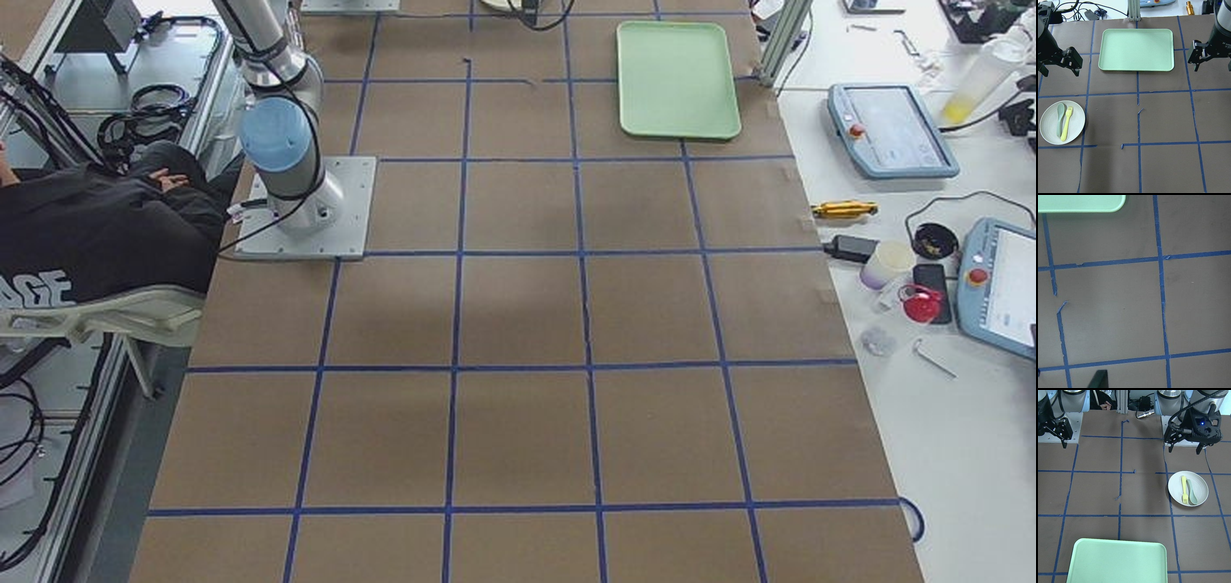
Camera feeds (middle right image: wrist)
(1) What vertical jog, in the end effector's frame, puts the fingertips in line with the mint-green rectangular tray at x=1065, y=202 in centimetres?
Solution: up by 23.4 centimeters
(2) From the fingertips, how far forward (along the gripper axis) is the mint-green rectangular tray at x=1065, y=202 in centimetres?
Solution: 29.5 centimeters
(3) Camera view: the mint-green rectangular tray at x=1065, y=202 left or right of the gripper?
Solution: left
